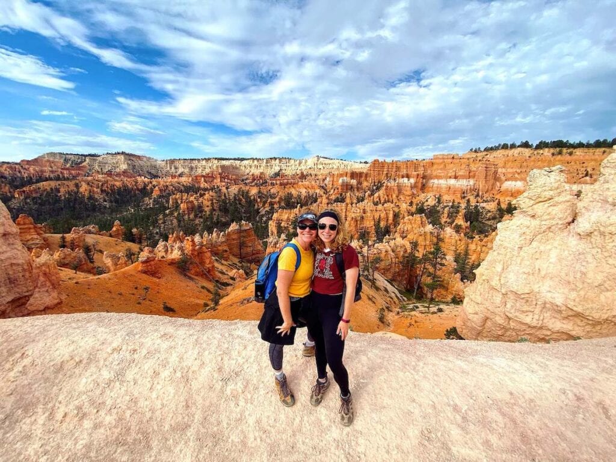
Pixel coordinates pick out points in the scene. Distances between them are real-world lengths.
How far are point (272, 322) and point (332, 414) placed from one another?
4.45 ft

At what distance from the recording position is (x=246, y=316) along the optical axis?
1364cm

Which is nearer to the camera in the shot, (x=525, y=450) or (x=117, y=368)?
(x=525, y=450)

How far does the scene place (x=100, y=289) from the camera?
53.2 ft

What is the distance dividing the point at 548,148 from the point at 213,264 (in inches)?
3867

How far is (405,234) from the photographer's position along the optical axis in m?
43.3

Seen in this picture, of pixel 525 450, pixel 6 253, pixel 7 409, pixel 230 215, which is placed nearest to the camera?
pixel 525 450

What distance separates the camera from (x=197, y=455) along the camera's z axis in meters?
3.00

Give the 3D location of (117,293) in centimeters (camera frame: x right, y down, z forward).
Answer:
(-1182, 385, 1673)

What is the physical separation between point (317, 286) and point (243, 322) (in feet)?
10.6

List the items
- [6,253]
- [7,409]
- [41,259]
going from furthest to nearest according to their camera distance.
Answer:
[41,259] → [6,253] → [7,409]

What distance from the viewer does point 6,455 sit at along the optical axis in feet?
9.89

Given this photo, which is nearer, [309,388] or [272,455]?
[272,455]

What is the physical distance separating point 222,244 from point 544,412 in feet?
116

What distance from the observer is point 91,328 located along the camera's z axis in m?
4.71

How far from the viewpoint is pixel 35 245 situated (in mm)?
26500

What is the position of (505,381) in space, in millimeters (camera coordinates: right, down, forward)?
(2694, 2046, 3686)

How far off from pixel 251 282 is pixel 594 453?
2024cm

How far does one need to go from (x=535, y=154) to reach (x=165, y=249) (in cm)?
9610

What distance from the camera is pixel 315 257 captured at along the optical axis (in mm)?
2986

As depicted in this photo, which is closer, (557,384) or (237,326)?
(557,384)

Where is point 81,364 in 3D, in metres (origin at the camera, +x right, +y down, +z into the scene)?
(-3.37, 1.98, 4.02)

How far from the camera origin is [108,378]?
380cm
